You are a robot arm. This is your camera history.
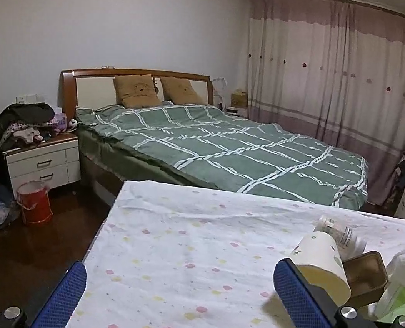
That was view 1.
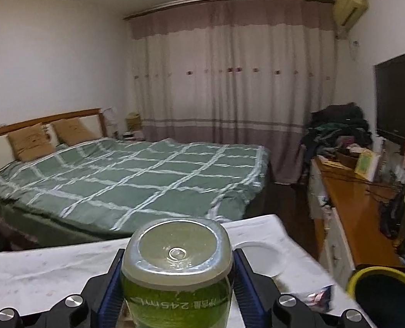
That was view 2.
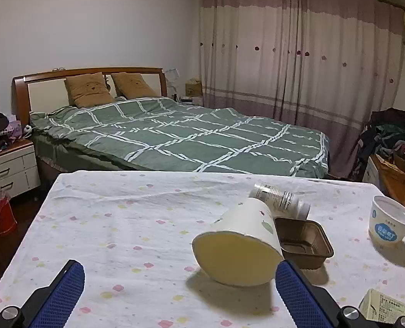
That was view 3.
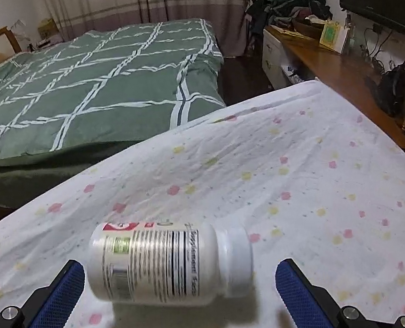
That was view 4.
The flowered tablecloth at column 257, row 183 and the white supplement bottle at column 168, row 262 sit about 0.4 ft from each other.
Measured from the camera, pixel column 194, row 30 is 4.5 ft away.
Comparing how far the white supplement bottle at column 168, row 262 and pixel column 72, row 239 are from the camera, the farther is pixel column 72, row 239.
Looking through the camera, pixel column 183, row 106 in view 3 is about 8.2 ft away.
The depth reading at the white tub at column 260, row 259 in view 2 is 1.1 ft.
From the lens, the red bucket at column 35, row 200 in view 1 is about 4.1 ft away.
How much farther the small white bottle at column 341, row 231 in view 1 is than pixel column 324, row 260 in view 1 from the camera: 0.3 ft.
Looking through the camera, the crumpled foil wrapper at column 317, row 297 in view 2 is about 0.9 ft away.
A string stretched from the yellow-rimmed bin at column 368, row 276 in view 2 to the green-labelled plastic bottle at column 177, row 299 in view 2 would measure 1.7 ft.
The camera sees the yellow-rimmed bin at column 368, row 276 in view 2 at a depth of 1.3 ft.
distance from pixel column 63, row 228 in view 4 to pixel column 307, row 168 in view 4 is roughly 0.7 ft
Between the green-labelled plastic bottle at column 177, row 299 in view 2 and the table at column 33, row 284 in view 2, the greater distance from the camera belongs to the table.
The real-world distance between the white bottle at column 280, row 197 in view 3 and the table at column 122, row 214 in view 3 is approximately 0.7 ft.
